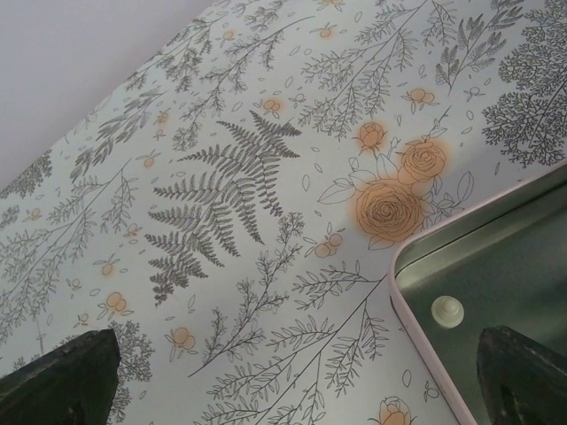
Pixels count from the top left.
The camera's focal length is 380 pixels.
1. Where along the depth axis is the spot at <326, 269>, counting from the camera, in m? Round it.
0.24 m
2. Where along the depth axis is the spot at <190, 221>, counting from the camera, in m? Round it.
0.28 m
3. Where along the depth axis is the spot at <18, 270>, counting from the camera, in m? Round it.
0.30 m
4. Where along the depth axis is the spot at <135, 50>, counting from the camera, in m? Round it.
0.35 m
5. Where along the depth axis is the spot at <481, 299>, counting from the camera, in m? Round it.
0.20 m
